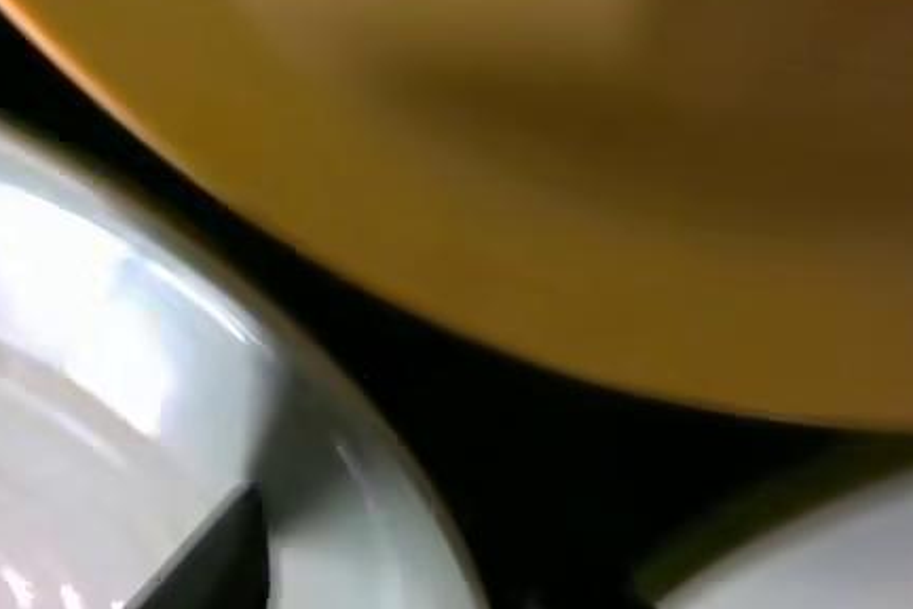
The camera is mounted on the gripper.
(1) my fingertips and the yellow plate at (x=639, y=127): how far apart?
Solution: ~6.4 cm
